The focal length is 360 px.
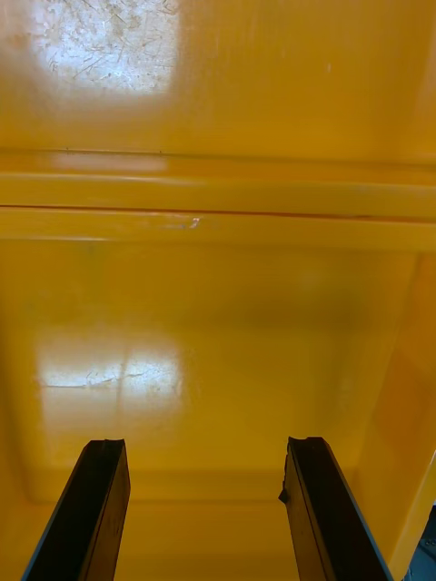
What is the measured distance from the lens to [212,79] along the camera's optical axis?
0.652ft

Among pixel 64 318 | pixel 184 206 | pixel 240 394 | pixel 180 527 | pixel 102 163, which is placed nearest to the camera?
pixel 184 206

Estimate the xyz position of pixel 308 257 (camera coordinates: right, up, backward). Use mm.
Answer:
(67, 16, -241)

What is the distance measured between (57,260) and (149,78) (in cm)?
12.6

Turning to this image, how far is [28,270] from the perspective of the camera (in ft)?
0.781

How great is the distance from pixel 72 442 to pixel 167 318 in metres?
0.144

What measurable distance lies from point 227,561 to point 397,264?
27.7 centimetres

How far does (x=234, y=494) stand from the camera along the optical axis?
328 millimetres

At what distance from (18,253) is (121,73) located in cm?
12.9

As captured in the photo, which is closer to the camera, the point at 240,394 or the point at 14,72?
the point at 14,72

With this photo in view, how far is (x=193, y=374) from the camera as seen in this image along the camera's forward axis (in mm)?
274

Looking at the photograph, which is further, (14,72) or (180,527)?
(180,527)

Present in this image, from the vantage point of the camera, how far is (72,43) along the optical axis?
18.9 centimetres

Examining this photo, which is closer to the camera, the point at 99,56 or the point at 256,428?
the point at 99,56

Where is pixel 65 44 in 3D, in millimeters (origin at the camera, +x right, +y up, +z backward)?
(-77, 128, -189)

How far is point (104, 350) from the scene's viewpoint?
264 mm

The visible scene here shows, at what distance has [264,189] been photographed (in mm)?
160

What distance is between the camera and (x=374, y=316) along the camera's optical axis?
261 millimetres

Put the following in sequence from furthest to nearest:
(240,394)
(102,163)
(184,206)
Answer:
(240,394), (102,163), (184,206)

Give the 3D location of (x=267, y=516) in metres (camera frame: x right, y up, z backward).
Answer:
(0.054, -0.217, -0.325)

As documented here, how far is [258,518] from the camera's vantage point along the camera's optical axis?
0.324 m

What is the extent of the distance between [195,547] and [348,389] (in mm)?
189

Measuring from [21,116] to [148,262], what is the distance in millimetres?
112
